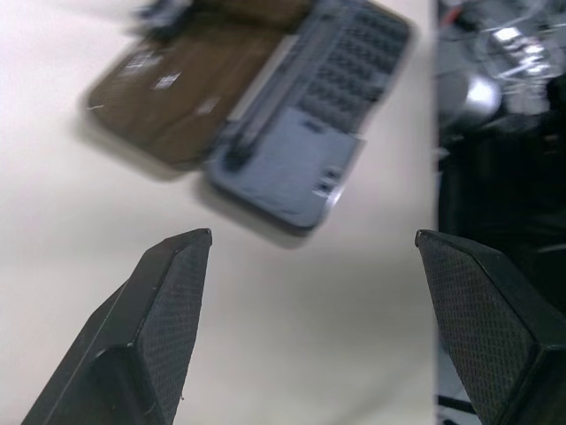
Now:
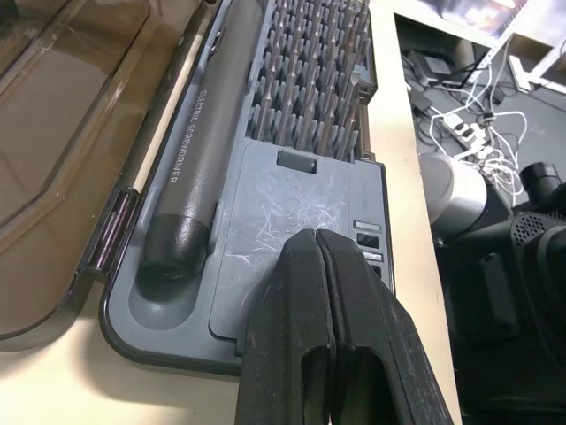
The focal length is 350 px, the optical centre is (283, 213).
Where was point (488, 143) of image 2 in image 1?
[540, 58]
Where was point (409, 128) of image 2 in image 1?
[427, 56]
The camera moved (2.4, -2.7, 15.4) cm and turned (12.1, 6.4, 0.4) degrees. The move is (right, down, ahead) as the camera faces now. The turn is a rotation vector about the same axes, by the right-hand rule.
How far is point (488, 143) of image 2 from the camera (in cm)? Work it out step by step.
In image 1: (540, 58)
Lens distortion: too large to triangulate
Depth ≈ 121.0 cm
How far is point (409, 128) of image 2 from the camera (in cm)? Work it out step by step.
In image 1: (427, 56)
Lens distortion: small
Without the rotation = (427, 56) rotated by (-12.1, -6.4, -0.4) degrees = (375, 141)
Disparity in x = 375 - 409 = -34 px
Pixels from centre = 375 - 283 = 92 px
Depth = (focal length · move right - pixels from centre · move ahead) / disparity = (350 · 2.4 - 92 · 15.4) / (-34) = (840 - 1416.8) / (-34) = -576.8 / (-34) = 17.0 cm
